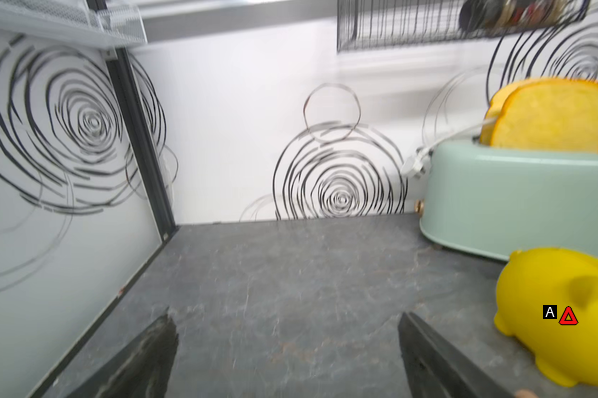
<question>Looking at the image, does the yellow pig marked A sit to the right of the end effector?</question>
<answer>yes</answer>
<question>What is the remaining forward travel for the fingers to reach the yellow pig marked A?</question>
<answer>7.3 cm</answer>
